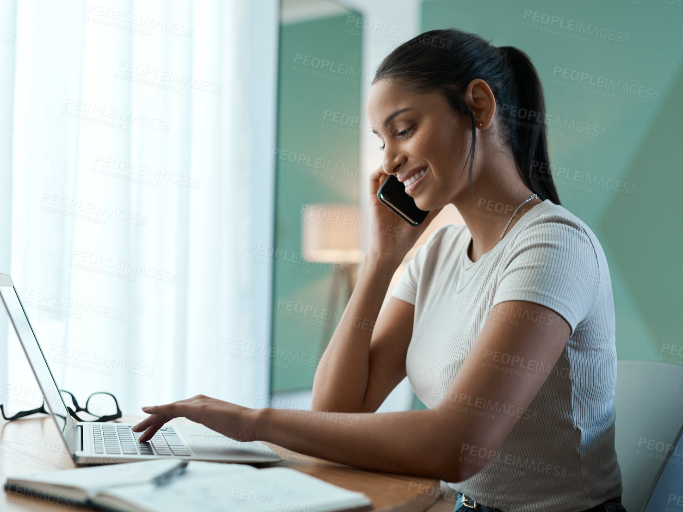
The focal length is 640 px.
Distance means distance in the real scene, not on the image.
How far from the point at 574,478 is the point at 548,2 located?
2691 millimetres

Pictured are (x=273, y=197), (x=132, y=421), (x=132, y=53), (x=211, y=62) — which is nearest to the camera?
(x=132, y=421)

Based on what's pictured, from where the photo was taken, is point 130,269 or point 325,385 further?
point 130,269

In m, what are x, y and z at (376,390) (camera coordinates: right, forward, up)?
(0.08, 1.42, -0.30)

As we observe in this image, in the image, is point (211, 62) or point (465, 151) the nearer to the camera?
point (465, 151)

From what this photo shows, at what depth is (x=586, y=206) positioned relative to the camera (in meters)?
3.07

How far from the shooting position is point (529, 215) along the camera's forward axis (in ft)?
3.88

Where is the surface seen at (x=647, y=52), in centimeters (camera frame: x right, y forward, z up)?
(137, 293, 92)

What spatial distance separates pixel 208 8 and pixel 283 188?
3.52 ft

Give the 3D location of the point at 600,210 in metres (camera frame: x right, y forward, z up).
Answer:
(1.20, 3.03, 0.21)

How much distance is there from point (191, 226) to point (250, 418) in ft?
6.70

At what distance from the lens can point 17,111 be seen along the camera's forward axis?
2080mm

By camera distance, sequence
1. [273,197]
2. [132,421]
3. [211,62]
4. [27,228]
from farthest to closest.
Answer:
[273,197]
[211,62]
[27,228]
[132,421]

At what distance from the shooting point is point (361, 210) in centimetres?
376

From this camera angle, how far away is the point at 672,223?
2857 mm

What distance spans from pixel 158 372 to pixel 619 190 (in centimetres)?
221

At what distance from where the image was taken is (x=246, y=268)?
10.5 feet

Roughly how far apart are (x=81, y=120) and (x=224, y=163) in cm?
85

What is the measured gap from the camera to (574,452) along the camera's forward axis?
42.3 inches

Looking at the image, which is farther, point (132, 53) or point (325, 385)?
point (132, 53)

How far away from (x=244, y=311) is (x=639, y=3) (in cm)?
233

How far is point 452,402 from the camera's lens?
90cm

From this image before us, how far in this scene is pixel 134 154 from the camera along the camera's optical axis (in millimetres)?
2540
